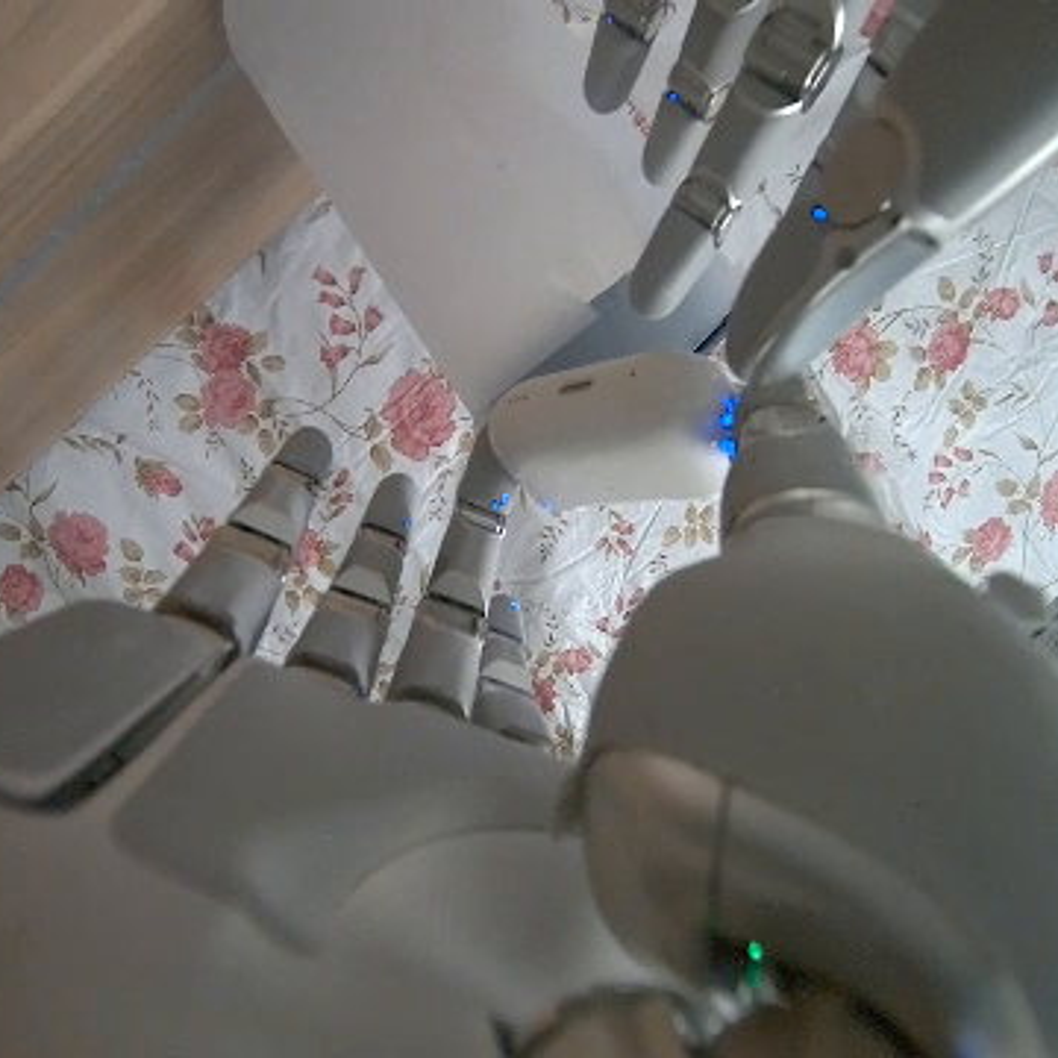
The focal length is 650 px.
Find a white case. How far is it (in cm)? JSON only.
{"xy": [618, 442], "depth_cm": 13.6}
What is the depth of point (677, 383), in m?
0.130
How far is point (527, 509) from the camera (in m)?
0.727
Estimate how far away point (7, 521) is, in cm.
67.2
